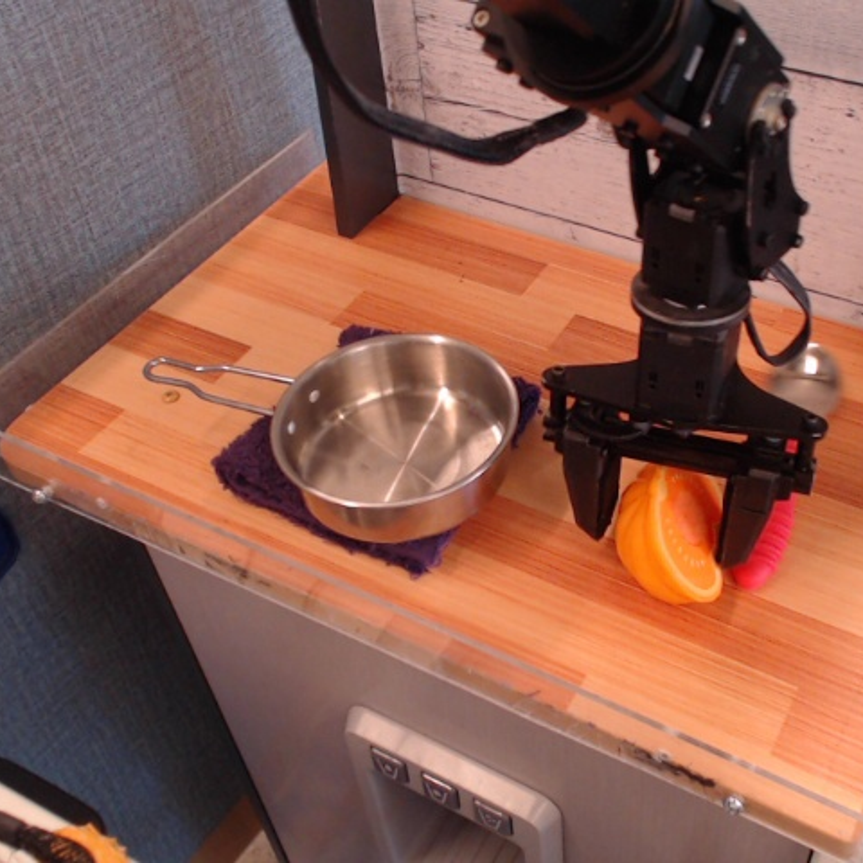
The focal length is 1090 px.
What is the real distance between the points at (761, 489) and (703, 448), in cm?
2.6
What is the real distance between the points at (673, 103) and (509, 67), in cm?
4.4
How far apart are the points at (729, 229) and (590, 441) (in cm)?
10.1
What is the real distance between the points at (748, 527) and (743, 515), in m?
0.006
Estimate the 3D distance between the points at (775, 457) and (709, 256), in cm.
8.6
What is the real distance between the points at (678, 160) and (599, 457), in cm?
10.9
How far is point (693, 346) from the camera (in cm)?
36.0
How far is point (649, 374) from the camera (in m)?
0.373
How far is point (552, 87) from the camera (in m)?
0.254
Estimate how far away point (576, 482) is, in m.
0.410
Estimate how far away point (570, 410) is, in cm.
41.2
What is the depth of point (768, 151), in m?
0.314
